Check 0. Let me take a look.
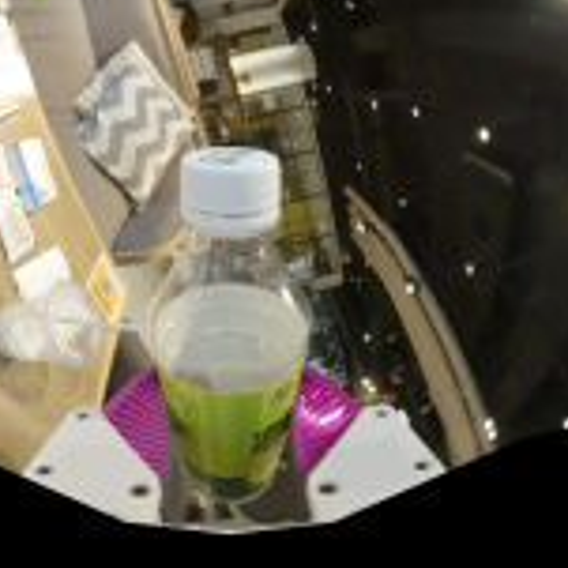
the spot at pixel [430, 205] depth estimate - 3.6 meters.
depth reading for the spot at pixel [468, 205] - 3.0 meters.
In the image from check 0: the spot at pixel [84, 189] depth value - 0.8 meters.
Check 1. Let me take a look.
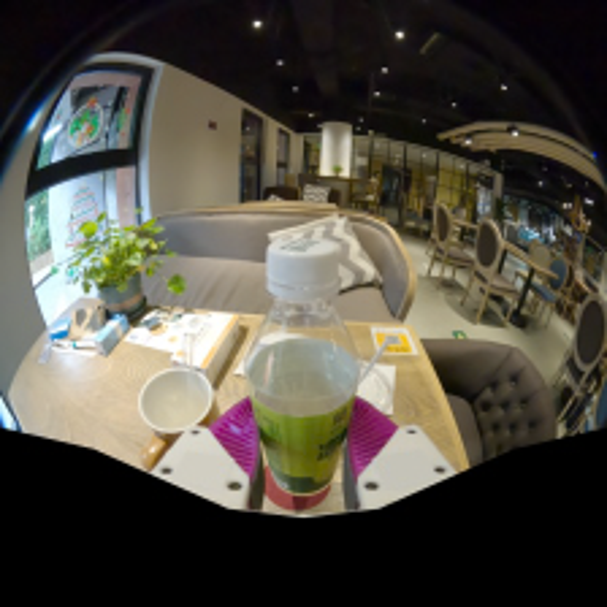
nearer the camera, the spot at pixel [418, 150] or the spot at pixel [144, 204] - The spot at pixel [144, 204].
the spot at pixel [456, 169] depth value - 4.7 meters.
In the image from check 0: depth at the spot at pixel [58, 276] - 0.4 meters.
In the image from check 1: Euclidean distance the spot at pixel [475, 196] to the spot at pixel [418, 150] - 2.1 meters.
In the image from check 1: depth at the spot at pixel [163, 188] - 1.6 meters.
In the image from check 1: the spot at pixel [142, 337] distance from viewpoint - 0.5 meters.
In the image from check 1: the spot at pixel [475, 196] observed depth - 4.8 meters.
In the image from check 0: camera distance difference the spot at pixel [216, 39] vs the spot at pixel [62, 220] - 3.1 meters.
